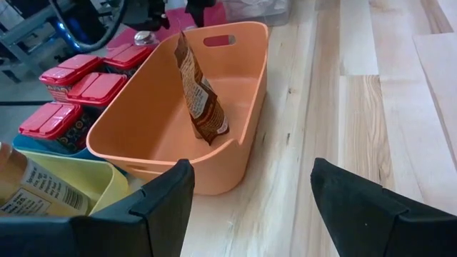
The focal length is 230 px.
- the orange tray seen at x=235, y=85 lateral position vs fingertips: 0.3 centimeters to the left
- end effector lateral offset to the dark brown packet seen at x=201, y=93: 4.1 centimeters to the left
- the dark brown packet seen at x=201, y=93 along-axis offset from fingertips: 14.9 centimeters
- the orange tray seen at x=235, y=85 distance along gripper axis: 25.3 centimeters
